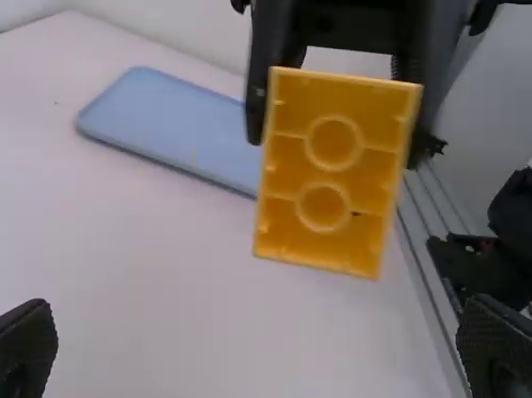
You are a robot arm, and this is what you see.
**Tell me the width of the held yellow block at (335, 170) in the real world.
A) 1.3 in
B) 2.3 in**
A

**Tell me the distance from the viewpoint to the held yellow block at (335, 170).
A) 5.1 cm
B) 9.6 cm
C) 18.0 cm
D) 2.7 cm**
B

